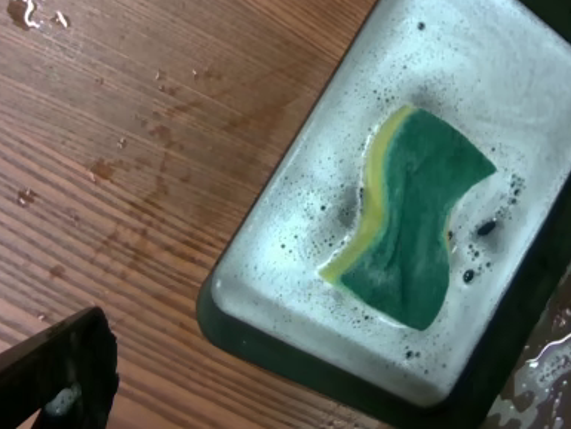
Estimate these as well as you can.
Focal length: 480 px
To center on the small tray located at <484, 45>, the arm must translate right.
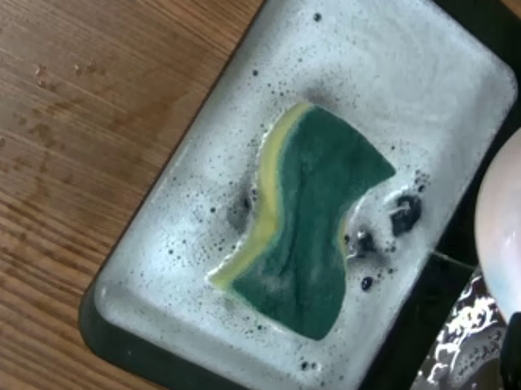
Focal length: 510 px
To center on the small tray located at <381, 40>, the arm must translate right.
